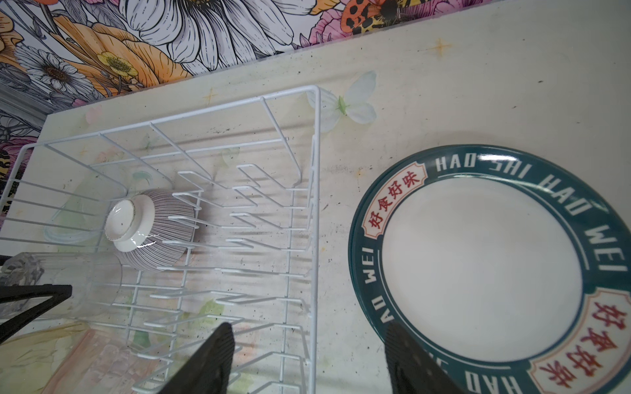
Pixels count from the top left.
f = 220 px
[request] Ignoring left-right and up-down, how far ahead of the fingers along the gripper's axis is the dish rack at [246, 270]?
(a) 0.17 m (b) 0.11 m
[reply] a
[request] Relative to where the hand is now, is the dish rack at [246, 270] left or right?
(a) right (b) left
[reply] b
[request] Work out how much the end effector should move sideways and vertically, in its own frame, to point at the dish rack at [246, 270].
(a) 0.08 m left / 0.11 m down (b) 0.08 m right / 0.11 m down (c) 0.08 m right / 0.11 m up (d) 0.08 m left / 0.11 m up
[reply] a
